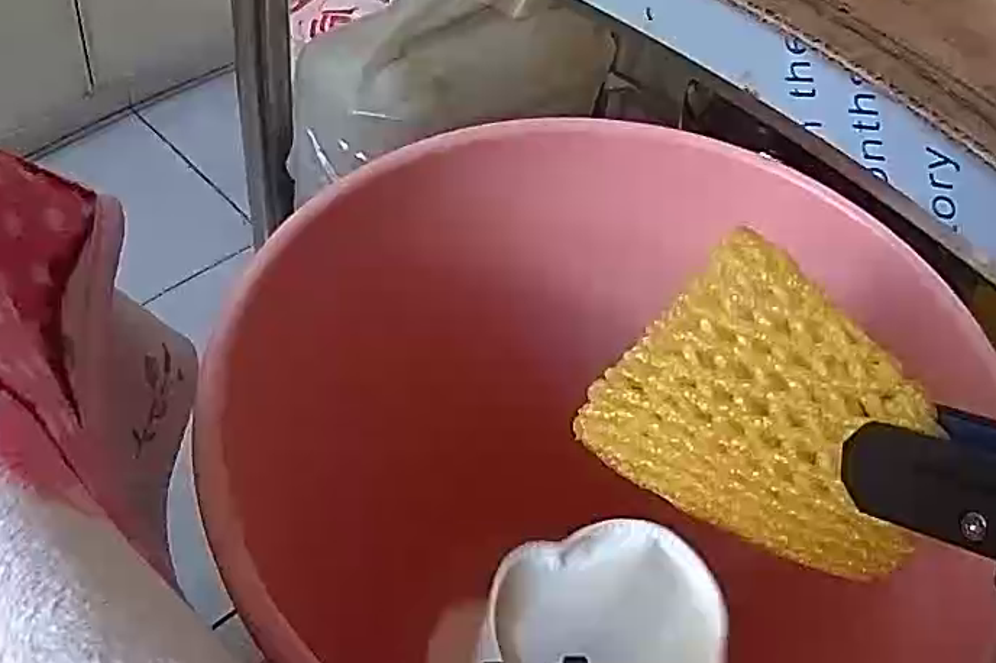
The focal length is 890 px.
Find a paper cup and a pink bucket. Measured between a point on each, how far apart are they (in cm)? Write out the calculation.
Paper cup: at (611, 627), depth: about 17.0 cm
Pink bucket: at (401, 352), depth: about 29.9 cm
Gap across the image: about 9.2 cm
Depth gap = 29.9 - 17.0 = 12.9 cm
Straight-line distance = sqrt(gap across the image^2 + depth gap^2) = sqrt(9.2^2 + 12.9^2) = 15.8 cm
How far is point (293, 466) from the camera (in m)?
0.242
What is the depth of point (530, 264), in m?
0.309
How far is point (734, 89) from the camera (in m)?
0.283
